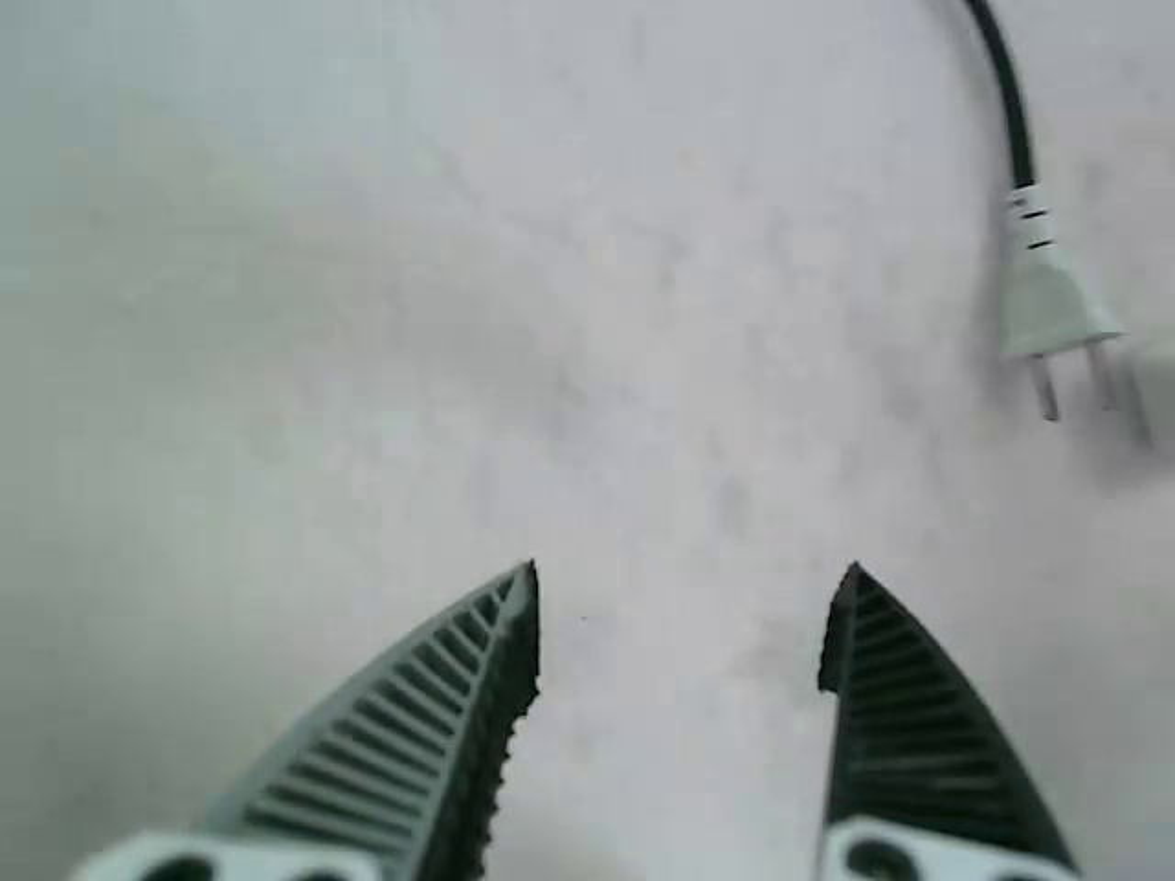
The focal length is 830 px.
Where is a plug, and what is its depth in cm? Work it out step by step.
Position in the image: (1051, 316)
Edges: (1001, 334), (1083, 286)
Apparent size = sqrt((1083 - 1001)^2 + (334 - 286)^2) = 95 px
Real size: about 2.1 cm
Distance = focal length * real size / apparent size = 830 * 2.1 / 95 = 18.3 cm
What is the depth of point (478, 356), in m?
0.206
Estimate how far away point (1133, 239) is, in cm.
19.4
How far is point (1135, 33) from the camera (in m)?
0.186
